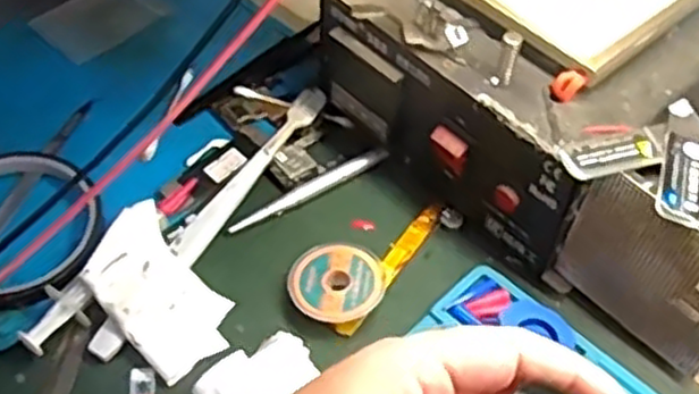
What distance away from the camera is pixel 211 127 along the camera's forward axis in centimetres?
45.5

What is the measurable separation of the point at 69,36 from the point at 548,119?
0.299 meters

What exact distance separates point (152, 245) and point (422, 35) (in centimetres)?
16.3

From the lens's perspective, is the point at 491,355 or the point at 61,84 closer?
the point at 491,355

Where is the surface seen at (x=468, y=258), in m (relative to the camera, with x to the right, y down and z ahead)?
(0.060, 0.031, 0.416)

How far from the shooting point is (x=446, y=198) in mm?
431

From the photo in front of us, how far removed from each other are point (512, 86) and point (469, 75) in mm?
20

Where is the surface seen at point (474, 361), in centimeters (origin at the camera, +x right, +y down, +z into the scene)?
(4.0, 5.2, 26.2)

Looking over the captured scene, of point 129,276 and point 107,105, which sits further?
point 107,105

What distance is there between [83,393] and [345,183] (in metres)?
0.167

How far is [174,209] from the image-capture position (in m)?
0.416

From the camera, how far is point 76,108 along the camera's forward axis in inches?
18.42

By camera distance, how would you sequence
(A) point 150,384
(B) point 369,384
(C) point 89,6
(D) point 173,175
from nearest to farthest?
(B) point 369,384 < (A) point 150,384 < (D) point 173,175 < (C) point 89,6

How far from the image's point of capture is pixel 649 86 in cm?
37.1

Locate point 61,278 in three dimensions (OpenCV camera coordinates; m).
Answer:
(-0.134, 0.038, 0.384)

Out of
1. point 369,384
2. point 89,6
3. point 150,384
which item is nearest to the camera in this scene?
point 369,384

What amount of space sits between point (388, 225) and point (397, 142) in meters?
0.043

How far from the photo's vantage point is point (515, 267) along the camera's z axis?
0.410 m

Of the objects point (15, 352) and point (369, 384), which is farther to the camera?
point (15, 352)

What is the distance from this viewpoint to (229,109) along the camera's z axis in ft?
1.517

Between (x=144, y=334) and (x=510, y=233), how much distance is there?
0.178 m

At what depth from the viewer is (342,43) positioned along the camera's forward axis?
414 mm

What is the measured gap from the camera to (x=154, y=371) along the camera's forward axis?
14.58 inches
